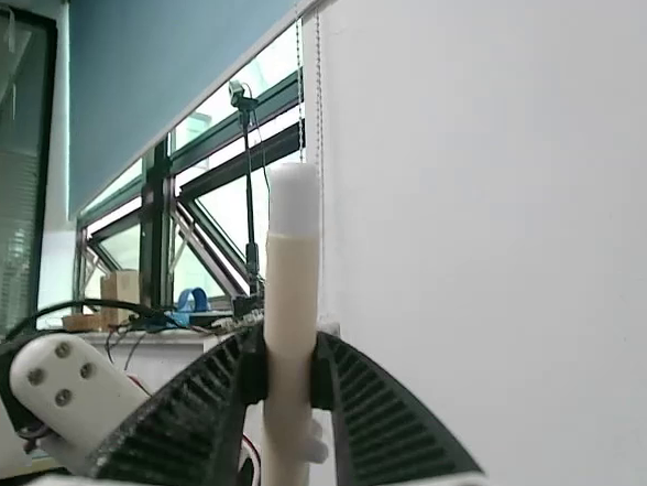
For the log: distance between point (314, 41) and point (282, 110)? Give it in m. 0.529 metres.
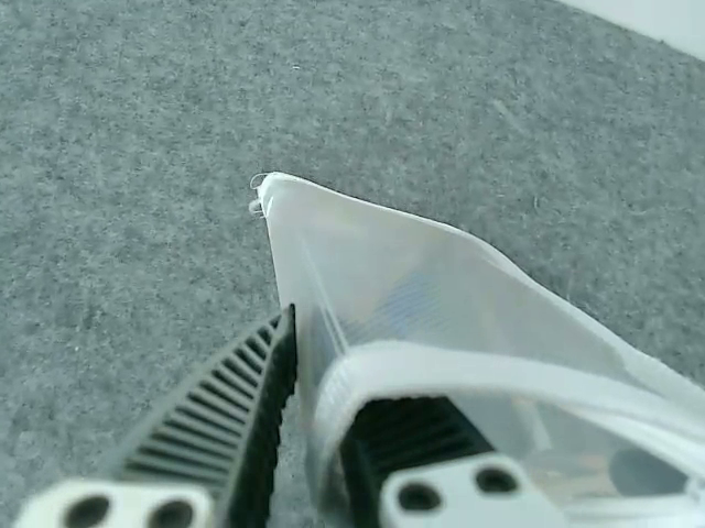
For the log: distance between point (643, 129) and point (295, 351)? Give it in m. 0.376 metres.
